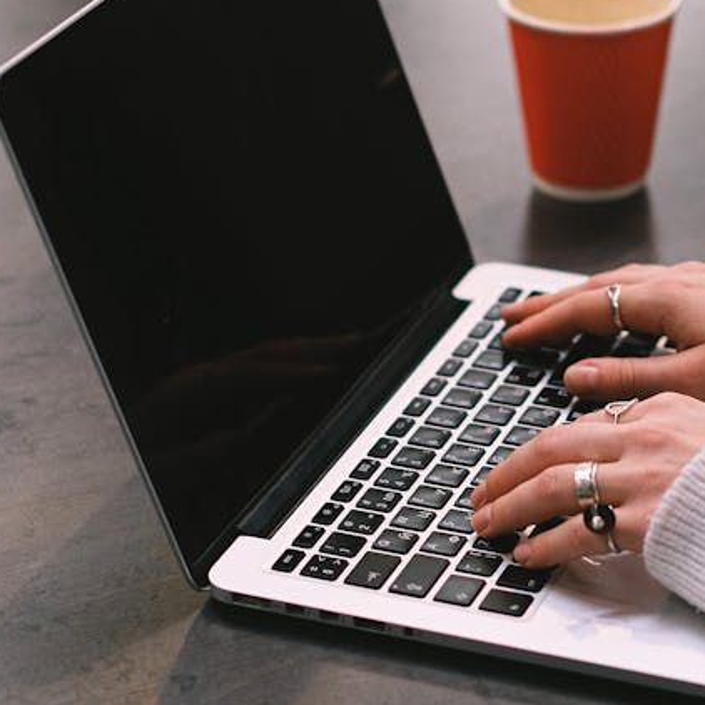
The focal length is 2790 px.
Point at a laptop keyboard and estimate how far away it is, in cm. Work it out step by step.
Position in the image: (443, 473)
Edge pixels: (360, 587), (623, 331)
Apparent size = √((623 − 360)² + (587 − 331)²) = 367 px
Actual size ≈ 14.5 cm
Depth = focal length × actual size / apparent size = 2790 × 14.5 / 367 = 110.2 cm
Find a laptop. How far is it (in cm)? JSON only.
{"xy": [304, 303], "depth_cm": 113.9}
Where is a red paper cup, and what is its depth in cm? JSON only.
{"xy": [588, 74], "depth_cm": 132.8}
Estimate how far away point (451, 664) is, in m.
1.029
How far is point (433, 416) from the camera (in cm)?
115.1
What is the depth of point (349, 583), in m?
1.049
